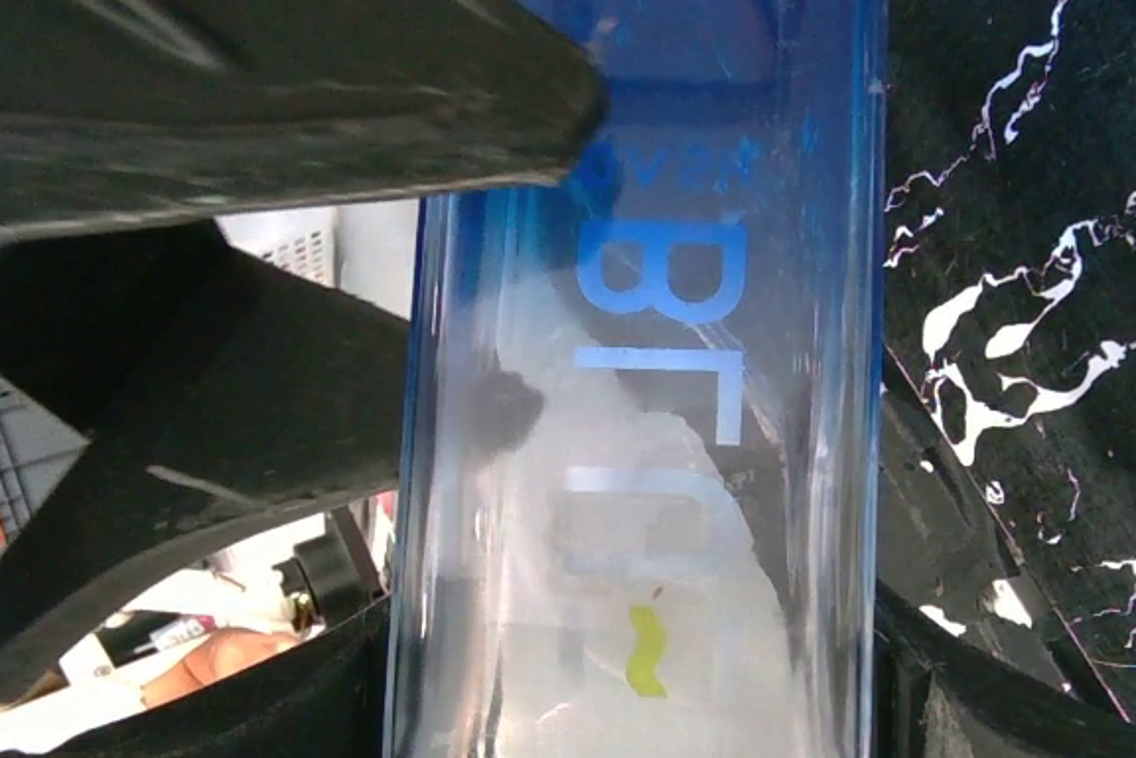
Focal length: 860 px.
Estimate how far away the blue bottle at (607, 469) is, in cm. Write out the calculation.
Physical span ≈ 5.6 cm
Edge pixels: (407, 464), (874, 476)
Span in pixels = sqrt((874 - 407)^2 + (476 - 464)^2) = 467 px
Depth = focal length * physical span / span in pixels = 860 * 5.6 / 467 = 10.3 cm
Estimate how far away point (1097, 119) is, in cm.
17.6
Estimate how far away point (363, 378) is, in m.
0.173
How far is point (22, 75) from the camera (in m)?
0.073
